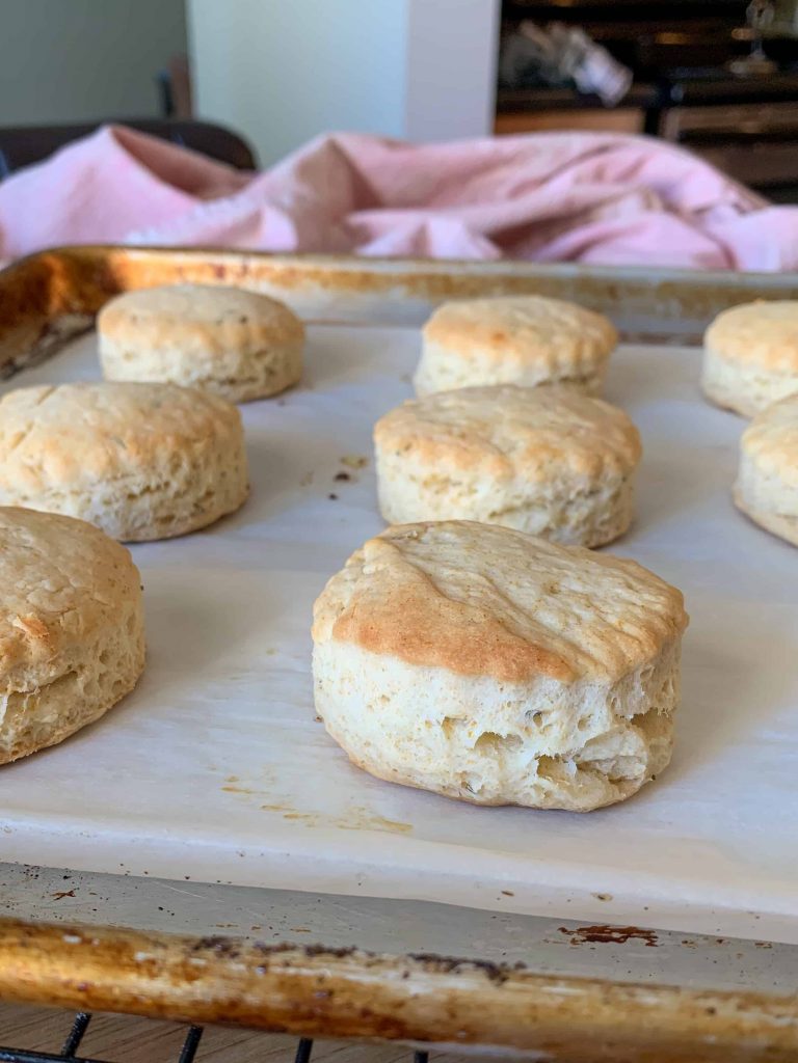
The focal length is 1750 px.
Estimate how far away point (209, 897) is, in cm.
28.9
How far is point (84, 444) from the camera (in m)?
0.385
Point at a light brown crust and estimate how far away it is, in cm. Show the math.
Location: (498, 604)
Opposite edges: (325, 588), (686, 620)
Size in pixels = √((686 − 325)² + (620 − 588)²) = 362 px
True size ≈ 6.5 cm
Depth = focal length × true size ÷ size in pixels = 1750 × 6.5 ÷ 362 = 31.4 cm
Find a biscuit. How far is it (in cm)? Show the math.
Location: (498, 664)
Opposite edges: (313, 632), (676, 700)
Size in pixels = √((676 − 313)² + (700 − 632)²) = 369 px
True size ≈ 6.4 cm
Depth = focal length × true size ÷ size in pixels = 1750 × 6.4 ÷ 369 = 30.4 cm
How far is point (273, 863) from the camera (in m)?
0.284
